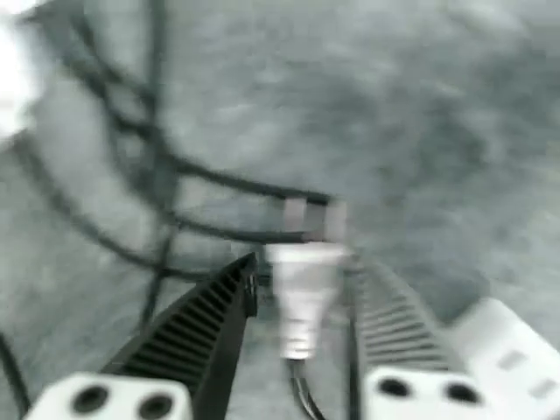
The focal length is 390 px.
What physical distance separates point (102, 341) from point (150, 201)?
0.186 ft

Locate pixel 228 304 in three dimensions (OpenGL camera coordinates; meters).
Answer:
(-0.014, -0.026, -0.107)

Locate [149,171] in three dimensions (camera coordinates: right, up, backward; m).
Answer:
(-0.046, 0.013, -0.139)

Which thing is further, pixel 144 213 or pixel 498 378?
pixel 144 213

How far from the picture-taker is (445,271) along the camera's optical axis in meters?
0.126

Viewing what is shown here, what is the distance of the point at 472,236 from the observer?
0.124 metres

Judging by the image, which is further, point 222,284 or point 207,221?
point 207,221

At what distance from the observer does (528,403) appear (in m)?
0.109

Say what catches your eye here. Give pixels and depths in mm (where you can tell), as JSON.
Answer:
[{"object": "prongs", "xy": [335, 222], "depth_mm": 130}, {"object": "cord", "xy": [304, 396]}, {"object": "two-prong plug", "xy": [302, 302], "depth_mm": 129}]

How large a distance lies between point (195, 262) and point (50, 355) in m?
0.072

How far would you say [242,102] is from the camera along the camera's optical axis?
0.131 meters

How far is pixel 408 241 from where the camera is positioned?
0.417 feet

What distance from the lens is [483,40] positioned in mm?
117

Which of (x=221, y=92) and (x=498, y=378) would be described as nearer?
(x=498, y=378)

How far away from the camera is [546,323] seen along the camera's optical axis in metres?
0.124

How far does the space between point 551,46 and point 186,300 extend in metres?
0.126

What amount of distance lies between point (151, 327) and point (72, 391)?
0.024 m

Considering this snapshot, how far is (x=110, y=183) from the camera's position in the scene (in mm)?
142
